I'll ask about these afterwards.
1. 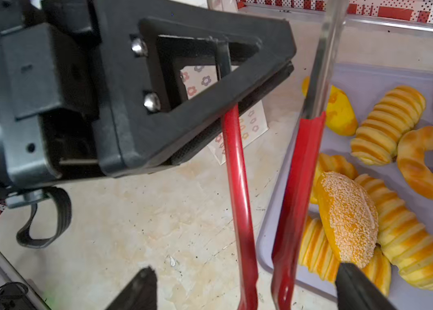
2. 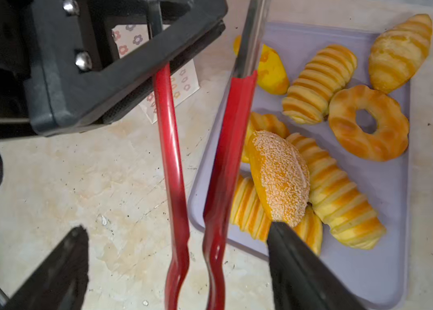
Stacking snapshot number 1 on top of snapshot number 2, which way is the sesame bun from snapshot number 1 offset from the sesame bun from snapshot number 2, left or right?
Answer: Right
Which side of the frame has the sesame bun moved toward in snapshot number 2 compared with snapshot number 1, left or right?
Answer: Left
